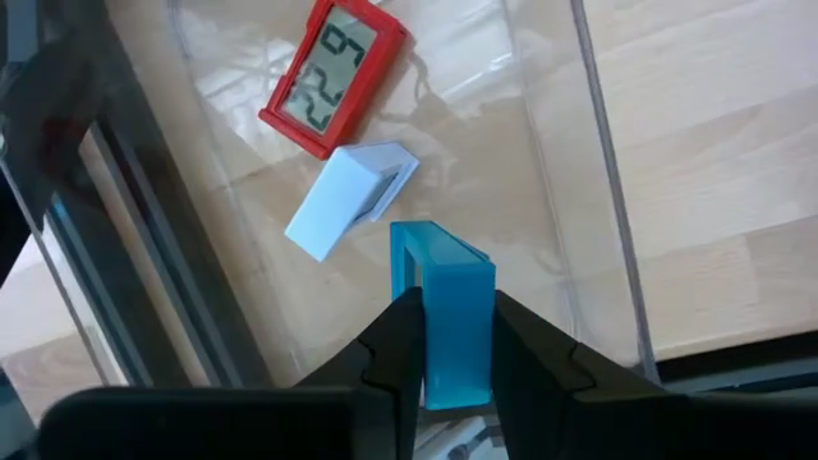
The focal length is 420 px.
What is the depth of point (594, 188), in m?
0.172
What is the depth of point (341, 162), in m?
0.124
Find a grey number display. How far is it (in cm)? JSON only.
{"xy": [335, 77], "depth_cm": 16.8}
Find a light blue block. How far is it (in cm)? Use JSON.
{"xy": [441, 300], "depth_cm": 9.1}
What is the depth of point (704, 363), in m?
0.180
